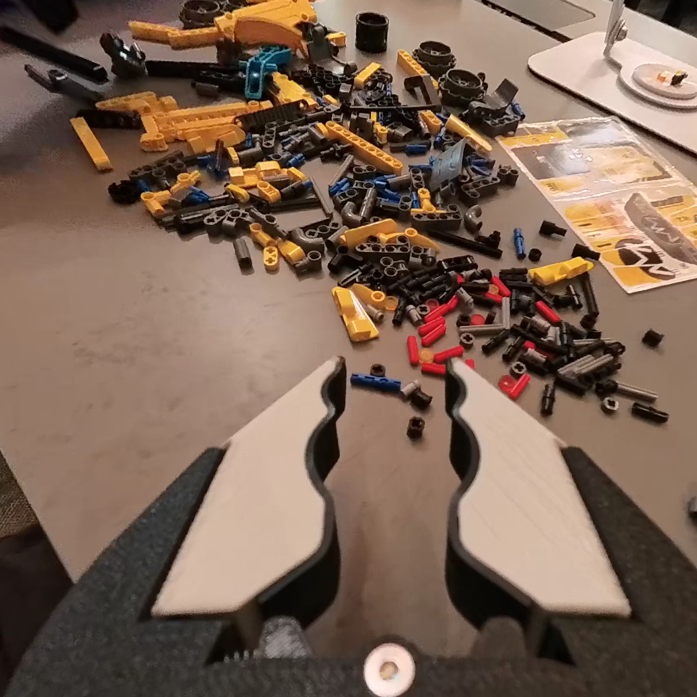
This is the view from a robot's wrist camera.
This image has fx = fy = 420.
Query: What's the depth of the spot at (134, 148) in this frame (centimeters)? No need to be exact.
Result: 32
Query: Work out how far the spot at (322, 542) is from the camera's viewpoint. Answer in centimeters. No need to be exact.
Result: 7
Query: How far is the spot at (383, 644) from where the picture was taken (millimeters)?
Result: 133
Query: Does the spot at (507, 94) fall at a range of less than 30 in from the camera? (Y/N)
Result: Y
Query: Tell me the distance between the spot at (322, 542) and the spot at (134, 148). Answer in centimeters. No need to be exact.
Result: 32
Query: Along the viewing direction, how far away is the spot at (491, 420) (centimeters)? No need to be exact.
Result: 10
